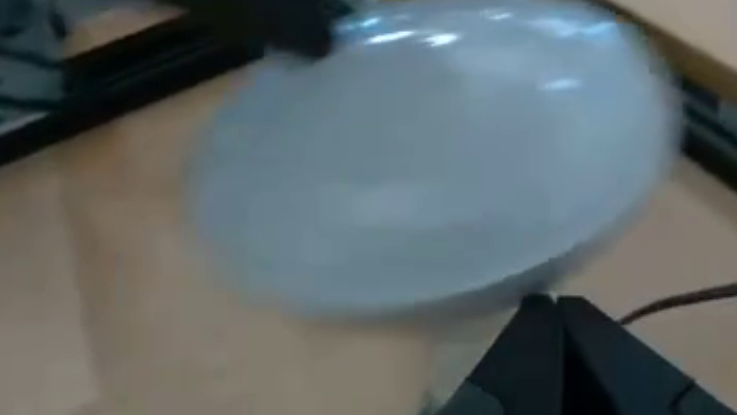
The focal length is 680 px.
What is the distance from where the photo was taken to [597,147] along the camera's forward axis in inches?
4.84

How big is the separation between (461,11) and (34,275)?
12.76 inches

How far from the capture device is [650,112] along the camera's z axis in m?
0.128

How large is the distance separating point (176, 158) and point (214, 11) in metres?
0.331

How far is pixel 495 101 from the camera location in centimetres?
13.6

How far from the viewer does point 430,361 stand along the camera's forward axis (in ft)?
0.950

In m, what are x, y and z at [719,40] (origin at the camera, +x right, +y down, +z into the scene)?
(0.219, -0.105, 0.395)

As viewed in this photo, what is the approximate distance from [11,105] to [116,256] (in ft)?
0.521

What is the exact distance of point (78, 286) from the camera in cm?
38.2

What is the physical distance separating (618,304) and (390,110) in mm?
185

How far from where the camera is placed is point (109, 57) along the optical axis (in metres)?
0.522

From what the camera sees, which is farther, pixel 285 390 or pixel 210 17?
pixel 285 390

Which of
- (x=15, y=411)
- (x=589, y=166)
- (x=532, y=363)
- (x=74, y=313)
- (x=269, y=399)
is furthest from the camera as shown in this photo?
(x=74, y=313)

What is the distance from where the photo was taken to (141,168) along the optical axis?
0.445m

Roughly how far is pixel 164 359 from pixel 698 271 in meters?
0.245

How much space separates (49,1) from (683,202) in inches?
21.21

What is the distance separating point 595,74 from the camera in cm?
13.2

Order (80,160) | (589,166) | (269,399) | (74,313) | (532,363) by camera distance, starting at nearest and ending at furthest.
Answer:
1. (532,363)
2. (589,166)
3. (269,399)
4. (74,313)
5. (80,160)

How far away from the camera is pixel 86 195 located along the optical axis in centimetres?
43.9

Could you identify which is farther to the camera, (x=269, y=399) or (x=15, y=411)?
(x=15, y=411)

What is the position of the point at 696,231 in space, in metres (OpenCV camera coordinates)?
(0.153, 0.011, 0.298)

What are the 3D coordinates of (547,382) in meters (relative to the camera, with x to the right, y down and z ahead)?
(0.019, 0.019, 0.072)

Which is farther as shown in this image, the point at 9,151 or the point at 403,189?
the point at 9,151
